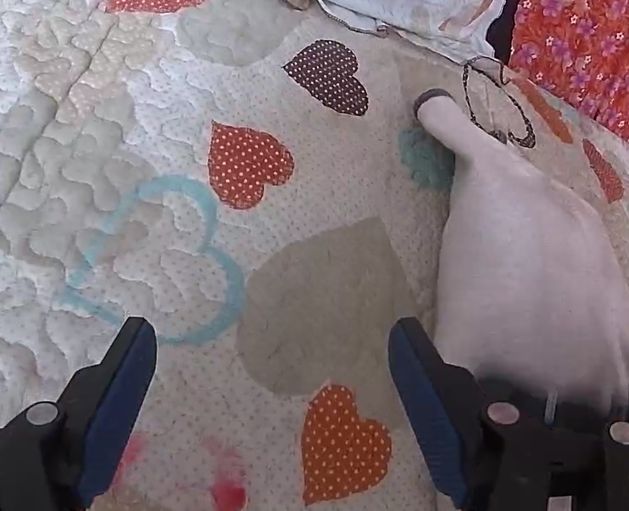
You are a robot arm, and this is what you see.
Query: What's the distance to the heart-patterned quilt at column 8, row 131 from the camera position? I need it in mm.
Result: around 189 mm
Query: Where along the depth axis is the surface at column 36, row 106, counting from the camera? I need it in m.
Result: around 0.203 m
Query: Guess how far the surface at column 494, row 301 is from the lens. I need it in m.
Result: around 0.223 m
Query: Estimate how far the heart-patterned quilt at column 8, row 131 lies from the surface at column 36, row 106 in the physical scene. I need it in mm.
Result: around 24 mm
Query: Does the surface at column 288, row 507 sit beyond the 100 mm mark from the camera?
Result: yes
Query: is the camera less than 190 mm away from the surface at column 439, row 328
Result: no
